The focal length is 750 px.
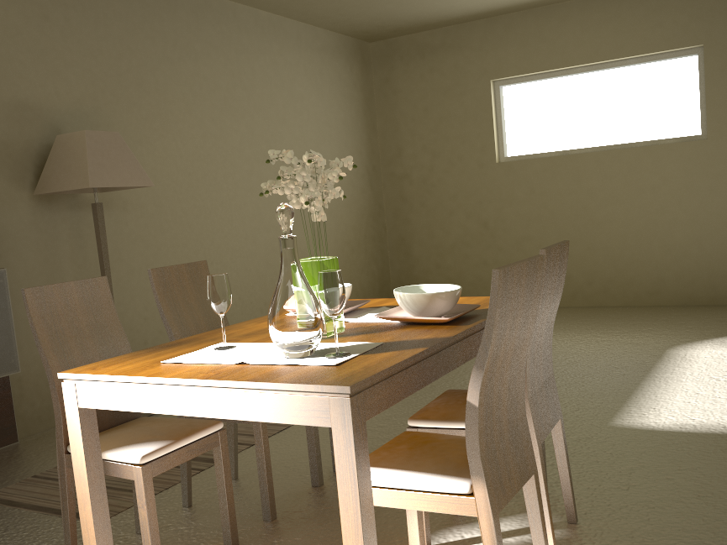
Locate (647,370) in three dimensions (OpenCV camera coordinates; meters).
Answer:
(1.81, 0.63, 4.69)

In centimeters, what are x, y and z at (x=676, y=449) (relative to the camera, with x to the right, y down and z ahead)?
(139, 79, 326)

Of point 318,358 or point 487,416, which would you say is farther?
point 318,358

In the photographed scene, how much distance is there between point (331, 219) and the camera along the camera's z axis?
749cm

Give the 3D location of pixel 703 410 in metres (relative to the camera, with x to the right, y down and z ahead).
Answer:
(1.75, 0.71, 3.78)

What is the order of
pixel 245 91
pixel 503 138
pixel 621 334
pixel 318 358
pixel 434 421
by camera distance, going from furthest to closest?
pixel 503 138 → pixel 245 91 → pixel 621 334 → pixel 434 421 → pixel 318 358

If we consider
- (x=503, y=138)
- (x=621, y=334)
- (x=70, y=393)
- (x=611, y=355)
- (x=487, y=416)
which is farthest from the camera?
(x=503, y=138)

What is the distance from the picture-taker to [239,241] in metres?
6.27

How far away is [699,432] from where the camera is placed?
3462 mm

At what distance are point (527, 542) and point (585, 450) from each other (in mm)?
952

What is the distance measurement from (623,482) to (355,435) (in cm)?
171

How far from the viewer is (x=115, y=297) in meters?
5.13

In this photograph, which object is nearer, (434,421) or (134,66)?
(434,421)

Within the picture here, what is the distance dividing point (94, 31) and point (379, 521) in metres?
3.88

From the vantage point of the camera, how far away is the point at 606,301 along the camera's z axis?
732cm

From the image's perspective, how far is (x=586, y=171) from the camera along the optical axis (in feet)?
23.9

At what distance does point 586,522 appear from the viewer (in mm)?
2634

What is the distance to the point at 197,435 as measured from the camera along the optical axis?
258 cm

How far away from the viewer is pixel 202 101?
19.5ft

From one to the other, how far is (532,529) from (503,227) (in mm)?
5845

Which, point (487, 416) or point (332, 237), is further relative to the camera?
point (332, 237)

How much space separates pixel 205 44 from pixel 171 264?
71.0 inches

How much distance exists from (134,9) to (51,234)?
1.79 metres
